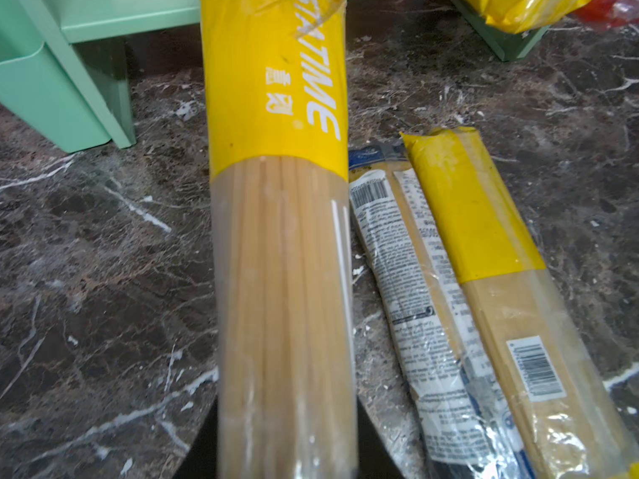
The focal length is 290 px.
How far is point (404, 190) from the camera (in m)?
0.261
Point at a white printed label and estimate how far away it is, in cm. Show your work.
Position in the image: (532, 358)
Edge pixels: (521, 375), (551, 362)
Apparent size = √((551 - 521)² + (375 - 362)²) = 33 px
Actual size ≈ 2.4 cm
Depth = focal length · actual size / apparent size = 290 · 2.4 / 33 = 21.1 cm
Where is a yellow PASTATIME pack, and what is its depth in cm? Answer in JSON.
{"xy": [274, 20], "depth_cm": 12.6}
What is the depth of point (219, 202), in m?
0.086
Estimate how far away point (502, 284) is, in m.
0.234
